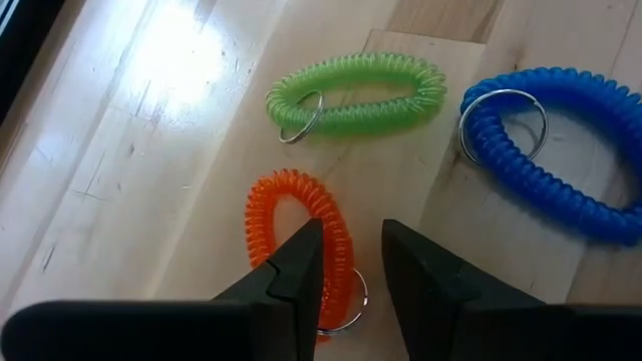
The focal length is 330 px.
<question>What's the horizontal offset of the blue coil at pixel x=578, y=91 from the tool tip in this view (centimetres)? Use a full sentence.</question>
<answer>Seen from the wrist camera, the blue coil at pixel x=578, y=91 is offset from the fingertips by 6.4 cm right.</answer>
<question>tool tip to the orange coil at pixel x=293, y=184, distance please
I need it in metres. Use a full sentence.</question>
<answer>From the end effector fingertips to the orange coil at pixel x=293, y=184 it is 0.030 m.</answer>
